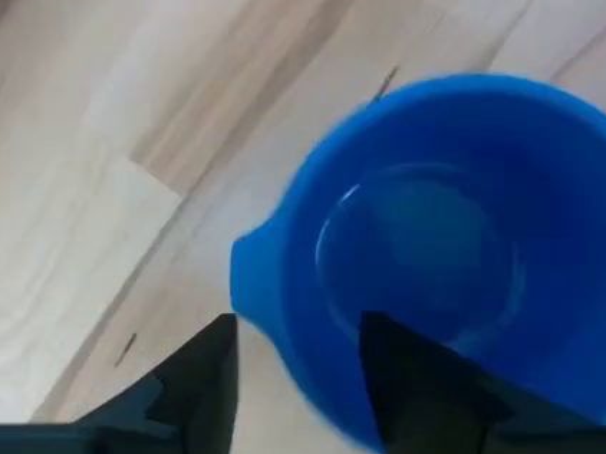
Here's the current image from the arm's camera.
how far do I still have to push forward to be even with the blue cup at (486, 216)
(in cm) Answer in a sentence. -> Moving straight along its axis, the tool tip reaches the level of the blue cup at (486, 216) after 3.1 cm.
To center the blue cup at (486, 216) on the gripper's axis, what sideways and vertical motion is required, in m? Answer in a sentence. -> Aligning the claw with the blue cup at (486, 216) in the gripper frame takes 0.055 m to the right and 0.020 m up.
